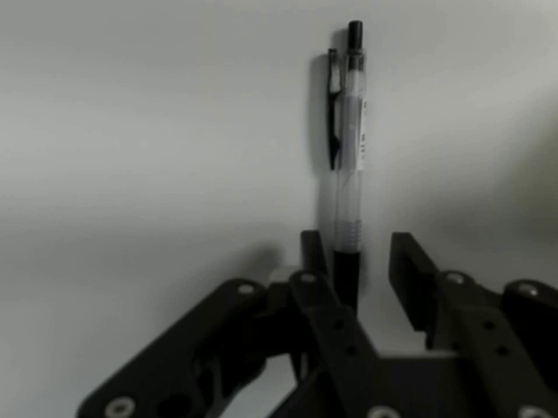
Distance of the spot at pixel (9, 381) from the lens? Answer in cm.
Approx. 19.9 cm
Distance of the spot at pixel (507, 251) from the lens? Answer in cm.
Approx. 18.8 cm
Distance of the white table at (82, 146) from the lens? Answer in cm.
Approx. 17.9 cm
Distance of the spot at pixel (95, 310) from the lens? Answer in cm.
Approx. 19.3 cm
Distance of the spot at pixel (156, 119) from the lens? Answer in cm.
Approx. 17.7 cm
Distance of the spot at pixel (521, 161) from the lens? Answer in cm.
Approx. 18.1 cm
